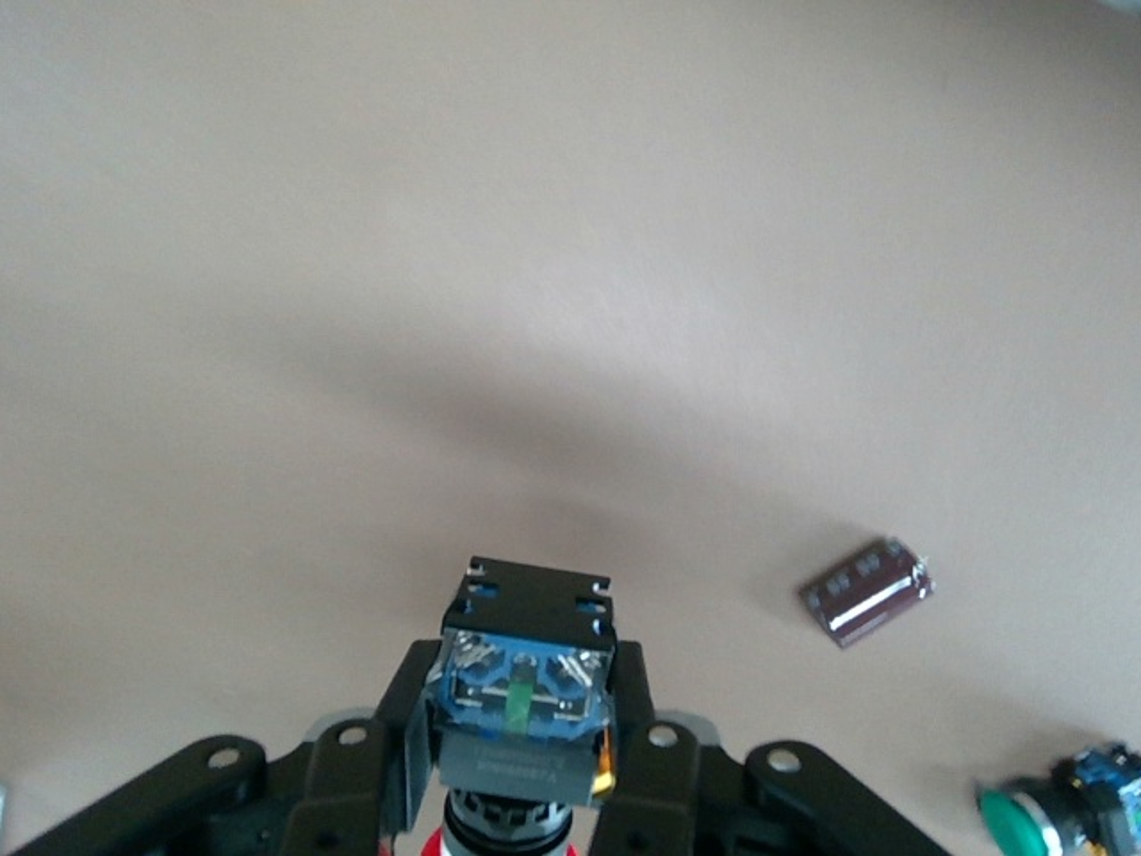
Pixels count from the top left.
Q1. Looking at this photo, is the red button or the green-capped switch farther from where the picture was taken? Reply in plain English.
A1. Of the red button and the green-capped switch, the one sitting further away is the green-capped switch.

Q2. Give me a length estimate for the small dark cylinder. Reply in plain English.
A2. The actual length of the small dark cylinder is close to 2.2in.

Q3. Please work out how wide the small dark cylinder is. Reply in plain English.
A3. The width of the small dark cylinder is 1.3in.

Q4. Depth reading at the small dark cylinder? Reply in plain English.
A4. The small dark cylinder appears at a camera distance of 12.4in.

